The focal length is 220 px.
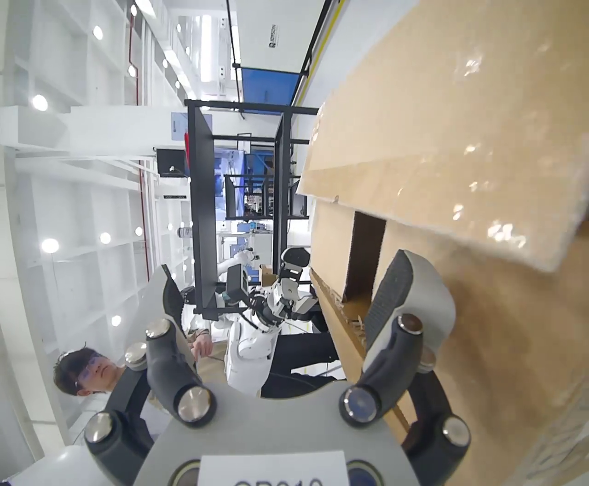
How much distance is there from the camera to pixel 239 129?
332.5cm

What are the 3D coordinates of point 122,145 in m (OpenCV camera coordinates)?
(-2.706, -1.596, 3.480)

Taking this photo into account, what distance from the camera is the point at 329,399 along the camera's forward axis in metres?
0.07

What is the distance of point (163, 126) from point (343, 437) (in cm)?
438.3

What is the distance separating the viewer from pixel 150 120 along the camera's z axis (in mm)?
3401

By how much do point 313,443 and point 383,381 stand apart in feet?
0.09

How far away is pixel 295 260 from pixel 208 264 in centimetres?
59.5

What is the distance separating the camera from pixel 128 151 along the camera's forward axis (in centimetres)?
351.9

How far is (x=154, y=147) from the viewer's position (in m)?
3.54

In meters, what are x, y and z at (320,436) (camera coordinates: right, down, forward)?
(0.009, 0.054, 0.062)

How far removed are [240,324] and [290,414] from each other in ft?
1.56

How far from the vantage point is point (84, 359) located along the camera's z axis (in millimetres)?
836

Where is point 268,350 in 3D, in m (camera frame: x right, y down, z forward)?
(-0.048, 0.241, 0.506)

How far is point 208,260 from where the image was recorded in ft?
3.04

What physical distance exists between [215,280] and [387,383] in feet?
3.47

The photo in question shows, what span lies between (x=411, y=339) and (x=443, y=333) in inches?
0.62

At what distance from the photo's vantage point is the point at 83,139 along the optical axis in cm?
336.9

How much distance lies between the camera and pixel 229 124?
3295mm
